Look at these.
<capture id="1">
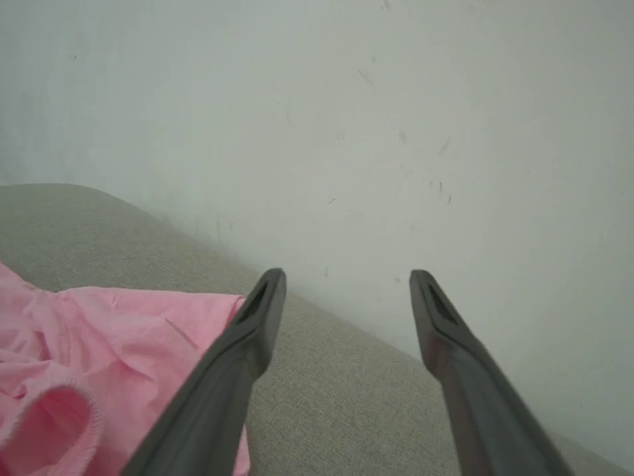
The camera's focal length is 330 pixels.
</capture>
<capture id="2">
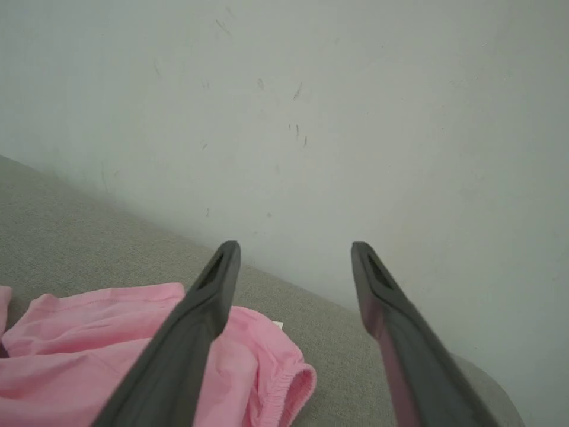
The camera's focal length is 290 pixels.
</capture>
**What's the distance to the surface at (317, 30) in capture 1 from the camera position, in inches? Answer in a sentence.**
I'd estimate 18.8 inches.

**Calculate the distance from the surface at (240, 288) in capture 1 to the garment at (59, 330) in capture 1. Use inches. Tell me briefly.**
7.9 inches or so.

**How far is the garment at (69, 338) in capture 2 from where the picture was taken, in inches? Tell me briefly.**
Around 9.0 inches.

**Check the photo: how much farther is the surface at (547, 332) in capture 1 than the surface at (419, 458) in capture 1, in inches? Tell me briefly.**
by 6.0 inches

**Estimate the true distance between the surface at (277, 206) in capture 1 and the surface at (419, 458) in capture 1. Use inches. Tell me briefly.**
Around 17.3 inches.

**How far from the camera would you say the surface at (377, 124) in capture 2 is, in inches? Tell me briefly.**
Somewhere near 16.7 inches.

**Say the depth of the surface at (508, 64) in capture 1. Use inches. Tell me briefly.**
Maybe 14.7 inches.

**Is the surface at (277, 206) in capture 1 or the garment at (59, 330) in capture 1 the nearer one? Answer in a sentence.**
The closer one is the garment at (59, 330) in capture 1.

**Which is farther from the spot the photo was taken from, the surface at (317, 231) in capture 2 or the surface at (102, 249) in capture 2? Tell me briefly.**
Probably the surface at (317, 231) in capture 2.

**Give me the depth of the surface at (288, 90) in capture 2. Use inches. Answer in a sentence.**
It's roughly 17.7 inches from the lens.

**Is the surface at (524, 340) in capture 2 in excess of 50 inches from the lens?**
Nope

